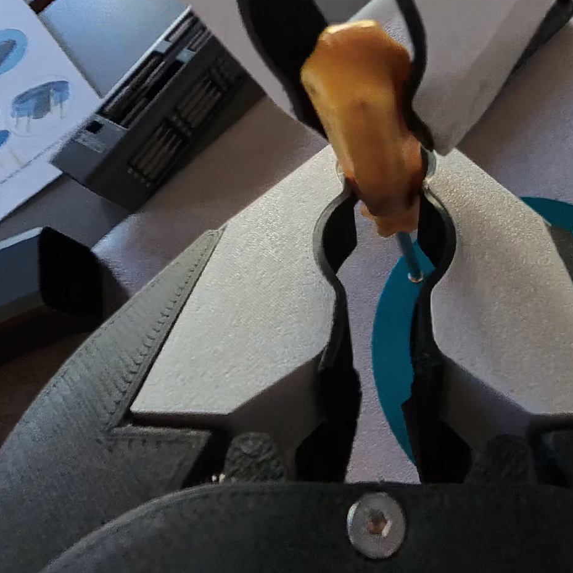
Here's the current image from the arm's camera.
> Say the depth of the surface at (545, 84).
23.6 cm
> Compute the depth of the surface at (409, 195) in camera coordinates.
11.0 cm
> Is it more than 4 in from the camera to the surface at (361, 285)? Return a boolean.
true
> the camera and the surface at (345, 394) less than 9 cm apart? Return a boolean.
false
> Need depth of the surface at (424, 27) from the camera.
5.7 cm
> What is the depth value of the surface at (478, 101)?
7.2 cm
